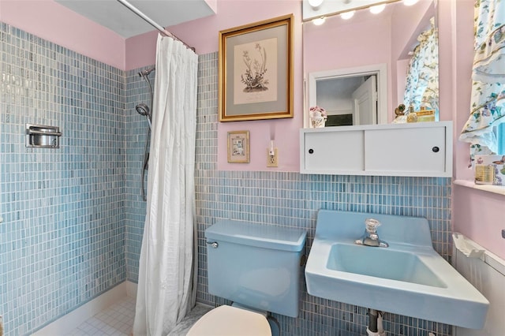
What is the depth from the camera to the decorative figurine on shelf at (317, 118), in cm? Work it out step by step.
Opposite edges: (317, 106), (317, 128)
Real size parallel to the image plane ≈ 12.2 cm
Size in pixels = 128 − 106 = 22 px
Focal length ≈ 220 px
Depth = focal length × real size ÷ size in pixels = 220 × 12.2 ÷ 22 = 122.0 cm
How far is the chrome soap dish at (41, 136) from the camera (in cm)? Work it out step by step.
Opposite edges: (25, 134), (61, 135)
Real size parallel to the image plane ≈ 22.2 cm
Size in pixels = √((61 − 25)² + (135 − 134)²) = 36 px
Depth = focal length × real size ÷ size in pixels = 220 × 22.2 ÷ 36 = 135.7 cm
